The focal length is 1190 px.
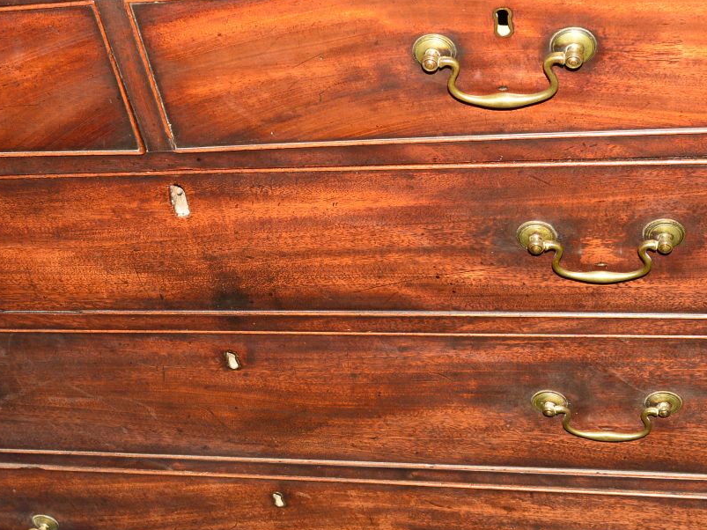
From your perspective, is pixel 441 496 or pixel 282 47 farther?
pixel 441 496

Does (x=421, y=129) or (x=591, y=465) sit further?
(x=591, y=465)

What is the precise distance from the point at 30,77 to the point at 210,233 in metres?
0.25

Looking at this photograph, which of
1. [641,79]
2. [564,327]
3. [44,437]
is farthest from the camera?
[44,437]

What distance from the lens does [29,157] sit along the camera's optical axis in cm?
122

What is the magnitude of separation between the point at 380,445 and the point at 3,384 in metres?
0.48

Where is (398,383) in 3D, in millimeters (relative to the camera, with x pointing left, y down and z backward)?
(-50, 135, -1378)

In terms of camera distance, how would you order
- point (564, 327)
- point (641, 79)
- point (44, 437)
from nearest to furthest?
point (641, 79), point (564, 327), point (44, 437)

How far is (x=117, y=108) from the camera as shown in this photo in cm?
116

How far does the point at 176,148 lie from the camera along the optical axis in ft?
3.90

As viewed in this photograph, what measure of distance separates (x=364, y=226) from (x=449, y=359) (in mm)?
206

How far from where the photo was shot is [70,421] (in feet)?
4.95

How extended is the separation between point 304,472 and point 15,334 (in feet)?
1.30

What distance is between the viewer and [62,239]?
130cm

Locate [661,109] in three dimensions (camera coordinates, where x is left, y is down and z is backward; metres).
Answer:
(-0.28, -0.14, -1.09)

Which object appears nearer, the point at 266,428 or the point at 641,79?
the point at 641,79

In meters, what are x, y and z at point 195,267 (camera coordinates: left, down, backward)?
(0.17, 0.00, -1.30)

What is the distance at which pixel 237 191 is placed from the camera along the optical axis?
1223 mm

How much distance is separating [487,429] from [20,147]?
2.03 ft

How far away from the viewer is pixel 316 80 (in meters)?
1.11

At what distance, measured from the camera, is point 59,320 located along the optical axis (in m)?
1.39

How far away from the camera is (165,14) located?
109 centimetres

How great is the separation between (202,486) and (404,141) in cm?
63
